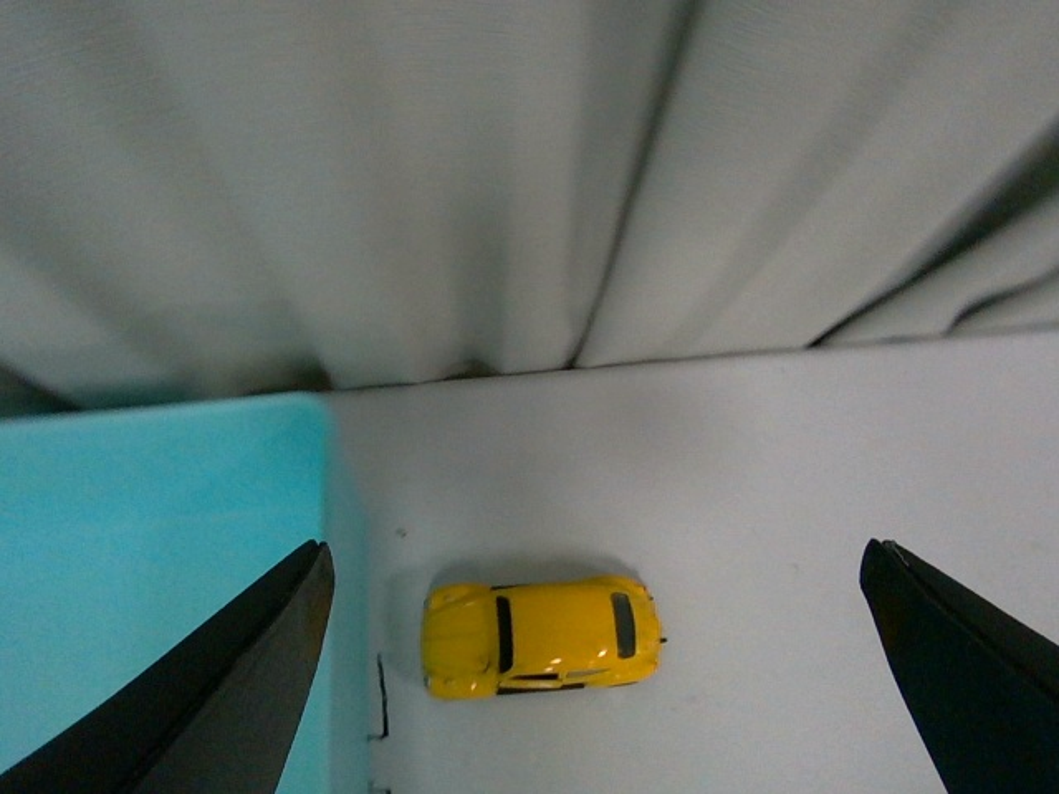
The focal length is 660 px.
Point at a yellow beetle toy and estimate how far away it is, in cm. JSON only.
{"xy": [540, 636], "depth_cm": 25.9}
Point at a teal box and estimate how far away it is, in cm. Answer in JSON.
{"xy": [149, 545], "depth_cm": 30.2}
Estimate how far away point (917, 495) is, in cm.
33.7
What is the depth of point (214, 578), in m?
0.297
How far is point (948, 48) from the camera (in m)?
0.160
